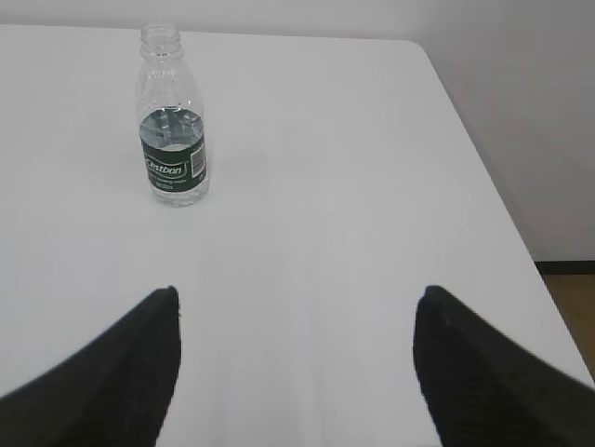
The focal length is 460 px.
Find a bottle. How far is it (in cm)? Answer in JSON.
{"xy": [170, 109], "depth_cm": 37.8}
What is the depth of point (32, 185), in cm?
43.7
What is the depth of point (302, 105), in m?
0.575
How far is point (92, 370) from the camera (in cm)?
8.0
